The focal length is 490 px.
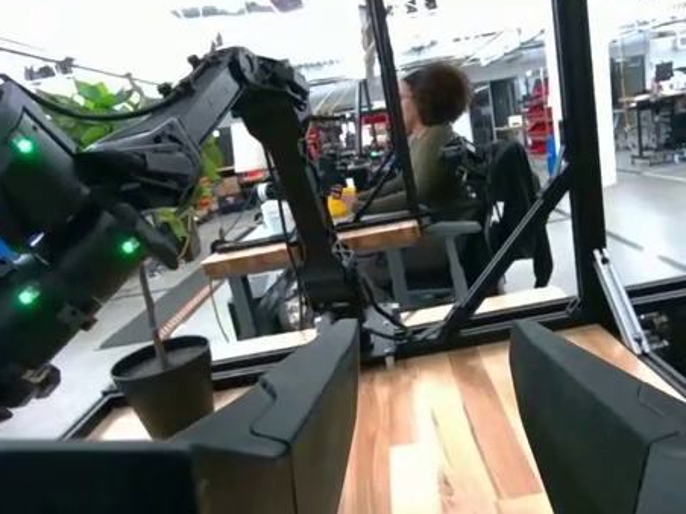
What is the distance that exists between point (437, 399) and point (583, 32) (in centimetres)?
49.4

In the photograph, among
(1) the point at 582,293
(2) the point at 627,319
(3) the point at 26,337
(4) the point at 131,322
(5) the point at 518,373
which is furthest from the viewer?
(4) the point at 131,322

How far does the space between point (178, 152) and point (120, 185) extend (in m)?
0.042

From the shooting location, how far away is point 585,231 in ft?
2.142

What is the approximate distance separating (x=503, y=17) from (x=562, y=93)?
4.741 m

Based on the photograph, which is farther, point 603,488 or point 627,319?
point 627,319

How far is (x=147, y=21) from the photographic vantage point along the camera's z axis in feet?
15.802

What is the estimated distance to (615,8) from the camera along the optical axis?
472.7 centimetres

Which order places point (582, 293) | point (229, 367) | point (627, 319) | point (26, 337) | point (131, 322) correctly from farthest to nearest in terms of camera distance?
point (131, 322)
point (229, 367)
point (582, 293)
point (627, 319)
point (26, 337)

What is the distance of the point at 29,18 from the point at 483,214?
457.3cm

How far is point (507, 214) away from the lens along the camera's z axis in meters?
1.790

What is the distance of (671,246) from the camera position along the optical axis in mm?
3069

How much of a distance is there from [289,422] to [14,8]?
18.025ft

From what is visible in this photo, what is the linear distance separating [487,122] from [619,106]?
5.016 feet

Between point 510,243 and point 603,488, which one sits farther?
point 510,243

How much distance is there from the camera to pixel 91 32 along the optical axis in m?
4.729

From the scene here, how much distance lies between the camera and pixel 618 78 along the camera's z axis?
4.919 m

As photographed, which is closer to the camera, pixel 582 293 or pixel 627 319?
pixel 627 319

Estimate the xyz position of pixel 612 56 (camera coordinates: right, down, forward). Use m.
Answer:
(2.836, -2.118, 4.871)

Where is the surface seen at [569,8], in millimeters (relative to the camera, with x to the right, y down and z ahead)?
(282, -310, 580)

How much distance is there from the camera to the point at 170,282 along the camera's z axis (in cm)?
468.5

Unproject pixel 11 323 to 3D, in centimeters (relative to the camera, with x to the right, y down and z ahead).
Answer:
(-19.7, 4.0, 31.6)

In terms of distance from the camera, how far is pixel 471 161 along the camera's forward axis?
1.754 meters
